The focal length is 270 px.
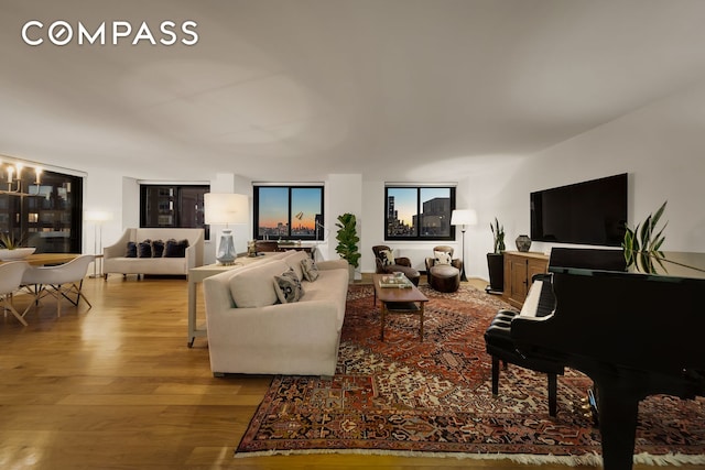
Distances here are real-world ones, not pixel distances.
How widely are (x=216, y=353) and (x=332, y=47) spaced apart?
2.46m

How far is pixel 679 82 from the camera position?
93.3 inches

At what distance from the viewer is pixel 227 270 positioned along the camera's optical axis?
9.05ft

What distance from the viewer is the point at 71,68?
2207 millimetres

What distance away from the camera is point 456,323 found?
342 centimetres

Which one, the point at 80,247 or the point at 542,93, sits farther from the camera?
the point at 80,247

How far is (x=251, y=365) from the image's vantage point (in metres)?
2.10

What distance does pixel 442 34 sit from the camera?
5.92 feet

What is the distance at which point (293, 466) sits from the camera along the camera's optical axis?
4.49 ft

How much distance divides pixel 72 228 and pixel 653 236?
1038 centimetres

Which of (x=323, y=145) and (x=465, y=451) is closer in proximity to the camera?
(x=465, y=451)

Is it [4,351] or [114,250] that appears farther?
[114,250]

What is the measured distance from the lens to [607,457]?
1171 millimetres

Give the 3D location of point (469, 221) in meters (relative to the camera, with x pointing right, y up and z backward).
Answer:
(2.55, 0.29, -5.86)

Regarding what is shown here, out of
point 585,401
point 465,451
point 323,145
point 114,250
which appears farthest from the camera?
point 114,250

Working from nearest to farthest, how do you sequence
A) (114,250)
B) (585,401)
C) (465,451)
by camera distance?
1. (465,451)
2. (585,401)
3. (114,250)

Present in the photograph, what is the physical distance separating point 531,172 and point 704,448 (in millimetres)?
4105

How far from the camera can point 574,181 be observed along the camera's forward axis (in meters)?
3.80

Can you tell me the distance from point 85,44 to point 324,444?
308 cm

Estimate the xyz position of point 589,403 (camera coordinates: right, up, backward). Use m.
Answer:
(1.48, -1.05, -1.68)

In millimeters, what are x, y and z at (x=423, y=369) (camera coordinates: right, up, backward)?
(608, -1149, -2307)

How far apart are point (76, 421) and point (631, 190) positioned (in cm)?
532

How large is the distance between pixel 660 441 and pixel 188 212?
903 cm
